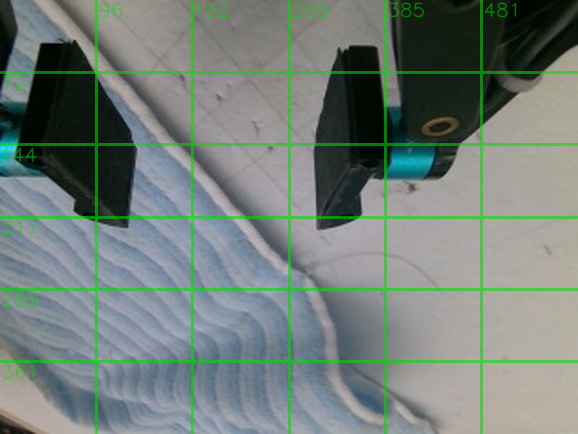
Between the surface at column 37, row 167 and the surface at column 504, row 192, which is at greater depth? That would be the surface at column 504, row 192.
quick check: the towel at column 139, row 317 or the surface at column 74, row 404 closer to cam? The towel at column 139, row 317, it seems.
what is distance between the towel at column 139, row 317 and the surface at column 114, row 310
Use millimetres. Close to 16 millimetres.
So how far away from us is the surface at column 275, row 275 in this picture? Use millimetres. Approximately 180 millimetres.
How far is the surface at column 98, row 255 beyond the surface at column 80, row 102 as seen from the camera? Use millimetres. Roughly 117 millimetres farther from the camera.
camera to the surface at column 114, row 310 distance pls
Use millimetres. 221 millimetres from the camera.
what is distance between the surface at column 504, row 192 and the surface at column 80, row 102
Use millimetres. approx 134 millimetres
